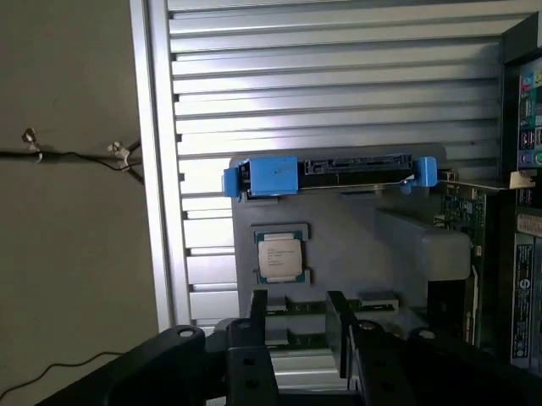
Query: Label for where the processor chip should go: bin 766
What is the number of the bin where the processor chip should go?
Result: The processor chip should go in bin 766.
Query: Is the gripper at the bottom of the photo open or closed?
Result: The gripper is open, with a gap between its two black fingers.
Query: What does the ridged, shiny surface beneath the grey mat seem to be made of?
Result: It seems to be made of metal, probably aluminium.
Query: 0.35 metres: is pixel (403, 220) farther than that from the camera? Yes or no?
Result: no
Query: Which is the more distant of the blue-railed hard drive at (329, 173) and the cpu at (280, 255)?
Result: the cpu
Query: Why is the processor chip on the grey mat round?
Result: The processor chip is not round; it is roughly square.
